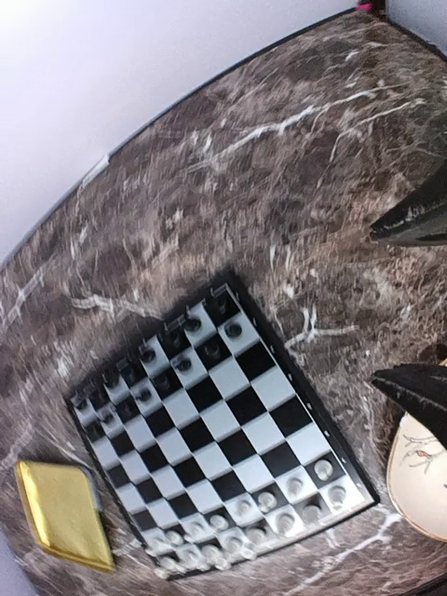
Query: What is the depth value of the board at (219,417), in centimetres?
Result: 30.7cm
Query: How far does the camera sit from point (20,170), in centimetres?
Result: 38.9cm
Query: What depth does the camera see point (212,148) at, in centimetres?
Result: 37.6cm
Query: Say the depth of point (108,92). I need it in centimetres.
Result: 36.1cm
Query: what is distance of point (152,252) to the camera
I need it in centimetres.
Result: 38.1cm
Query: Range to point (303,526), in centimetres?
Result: 26.1cm
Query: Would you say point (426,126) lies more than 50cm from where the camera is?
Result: No
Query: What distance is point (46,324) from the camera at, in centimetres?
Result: 43.1cm
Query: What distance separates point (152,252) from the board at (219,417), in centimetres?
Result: 20.9cm
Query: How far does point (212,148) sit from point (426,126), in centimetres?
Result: 27.3cm
